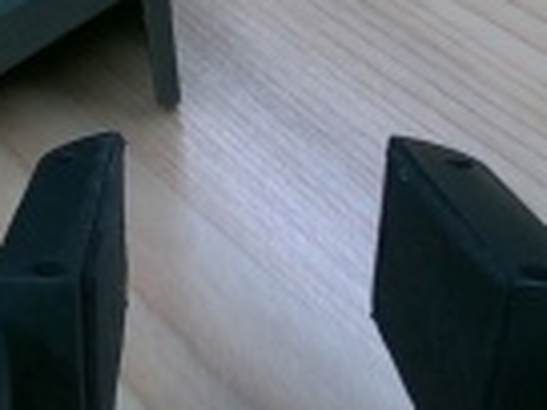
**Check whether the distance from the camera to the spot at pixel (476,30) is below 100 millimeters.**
No.

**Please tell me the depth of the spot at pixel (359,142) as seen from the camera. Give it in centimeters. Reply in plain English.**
The distance between the lens and the spot at pixel (359,142) is 16.7 centimeters.

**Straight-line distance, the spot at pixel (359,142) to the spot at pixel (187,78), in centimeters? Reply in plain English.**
The distance separating the spot at pixel (359,142) and the spot at pixel (187,78) is roughly 3.7 centimeters.

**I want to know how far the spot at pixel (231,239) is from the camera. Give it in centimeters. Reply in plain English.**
In this image, the depth of the spot at pixel (231,239) is roughly 15.6 centimeters.

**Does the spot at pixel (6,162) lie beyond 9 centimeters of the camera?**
Yes.

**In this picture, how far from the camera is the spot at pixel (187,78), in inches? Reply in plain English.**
Measured from the camera, the spot at pixel (187,78) is 6.8 inches away.

